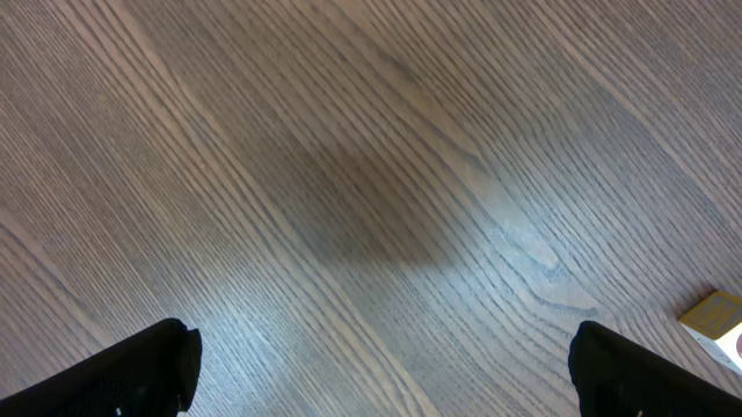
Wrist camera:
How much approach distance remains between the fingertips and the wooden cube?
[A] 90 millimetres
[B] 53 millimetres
A

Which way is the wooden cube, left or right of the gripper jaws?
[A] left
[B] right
B

